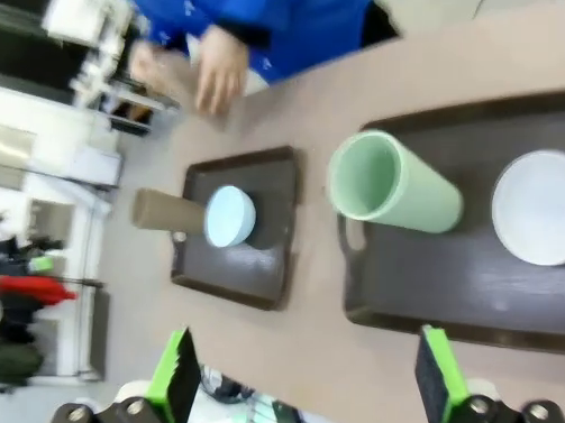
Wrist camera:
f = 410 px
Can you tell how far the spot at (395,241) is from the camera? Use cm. 53.0 centimeters from the camera.
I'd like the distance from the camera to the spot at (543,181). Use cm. 37.7 centimeters, roughly.
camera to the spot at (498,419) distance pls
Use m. The spot at (498,419) sits about 0.086 meters away.
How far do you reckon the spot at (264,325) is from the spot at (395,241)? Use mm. 298 millimeters or so.
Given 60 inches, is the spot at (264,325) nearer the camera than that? Yes.
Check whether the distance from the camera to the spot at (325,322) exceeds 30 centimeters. Yes.
